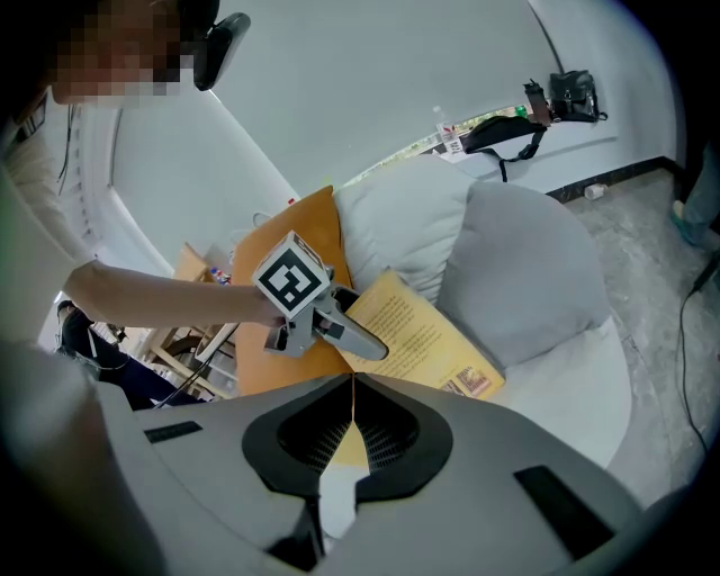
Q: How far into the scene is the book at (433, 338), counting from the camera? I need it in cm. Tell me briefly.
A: The camera is 22.2 centimeters from the book at (433, 338).
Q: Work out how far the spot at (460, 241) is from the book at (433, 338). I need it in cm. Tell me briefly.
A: It's about 16.3 centimeters.
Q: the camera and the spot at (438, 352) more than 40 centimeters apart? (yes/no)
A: No
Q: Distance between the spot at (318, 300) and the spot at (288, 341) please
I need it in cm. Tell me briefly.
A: Close to 6.5 centimeters.
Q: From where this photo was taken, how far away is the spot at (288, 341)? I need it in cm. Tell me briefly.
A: It's 19.8 centimeters away.
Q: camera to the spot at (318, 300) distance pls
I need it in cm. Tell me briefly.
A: About 19.6 centimeters.
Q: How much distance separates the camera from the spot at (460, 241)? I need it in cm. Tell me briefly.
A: It's about 25.2 centimeters away.
